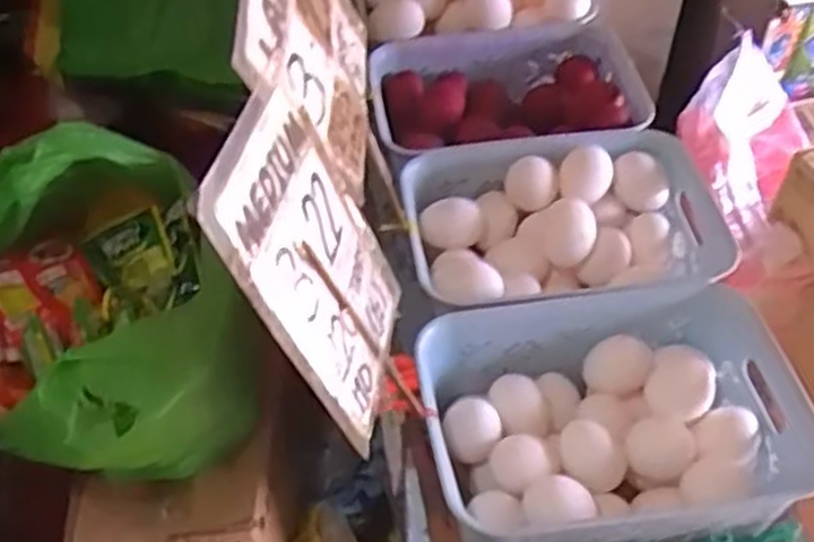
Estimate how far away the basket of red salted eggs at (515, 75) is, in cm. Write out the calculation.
Edge pixels: (370, 109), (636, 66)
Real size ≈ 25.9 cm
Size in the image = √((636 − 370)² + (109 − 66)²) = 269 px
Focal length ≈ 850 px
Distance from the camera = focal length × real size ÷ size in the image = 850 × 25.9 ÷ 269 = 81.8 cm
